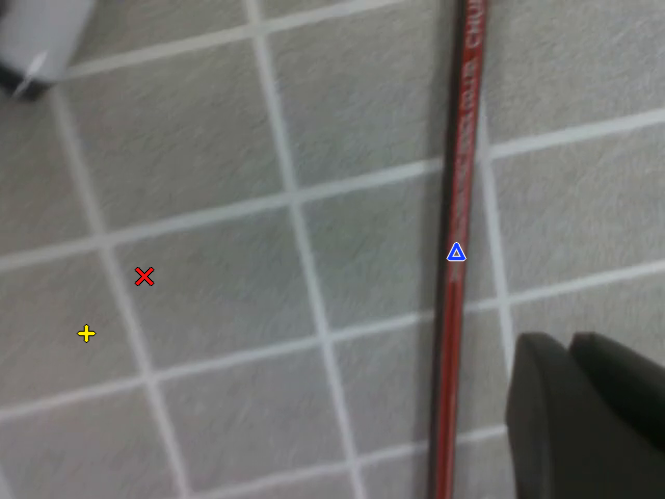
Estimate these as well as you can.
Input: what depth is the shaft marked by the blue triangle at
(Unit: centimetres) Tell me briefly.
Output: Looks like 17.1 centimeters.
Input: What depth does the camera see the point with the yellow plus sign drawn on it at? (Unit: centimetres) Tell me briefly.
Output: That's 17.7 centimeters.
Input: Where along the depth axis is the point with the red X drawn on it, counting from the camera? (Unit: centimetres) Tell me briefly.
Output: 17.2 centimeters, roughly.
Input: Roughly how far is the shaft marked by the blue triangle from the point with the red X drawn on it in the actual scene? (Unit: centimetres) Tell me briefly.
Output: approx 8.5 centimeters
